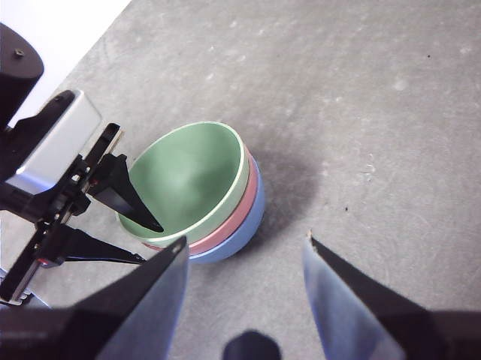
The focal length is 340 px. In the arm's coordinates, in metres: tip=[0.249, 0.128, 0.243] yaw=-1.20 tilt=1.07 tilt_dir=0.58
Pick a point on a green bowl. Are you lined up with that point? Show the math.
Green bowl: at (189, 176)
Spot straight below the gripper: (332, 358)
Offset right in the picture ~ -0.138 m
Offset up in the picture ~ 0.202 m
Picture right, in the arm's axes = (cos(yaw), sin(yaw)) = (cos(-1.20), sin(-1.20)) = (0.362, -0.932)
Picture up, in the arm's axes = (-sin(yaw), cos(yaw)) = (0.932, 0.362)
Move = offset right * picture right + offset up * picture up = -0.138 * (0.362, -0.932) + 0.202 * (0.932, 0.362) = (0.138, 0.202) m
New position = tip + move = (0.249, 0.128) + (0.138, 0.202) = (0.387, 0.330) m
Length of the move = sqrt(0.138**2 + 0.202**2) = 0.245 m
Lined up (within 0.02 m)? 0.245 >= 0.02, so no
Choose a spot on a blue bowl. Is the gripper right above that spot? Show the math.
Blue bowl: at (236, 241)
Spot straight below the gripper: (332, 358)
Offset right in the picture ~ -0.073 m
Offset up in the picture ~ 0.099 m
Picture right, in the arm's axes = (cos(yaw), sin(yaw)) = (cos(-1.20), sin(-1.20)) = (0.362, -0.932)
Picture up, in the arm's axes = (-sin(yaw), cos(yaw)) = (0.932, 0.362)
Move = offset right * picture right + offset up * picture up = -0.073 * (0.362, -0.932) + 0.099 * (0.932, 0.362) = (0.066, 0.104) m
New position = tip + move = (0.249, 0.128) + (0.066, 0.104) = (0.315, 0.232) m
Length of the move = sqrt(0.066**2 + 0.104**2) = 0.123 m
Lined up (within 0.02 m)? 0.123 >= 0.02, so no
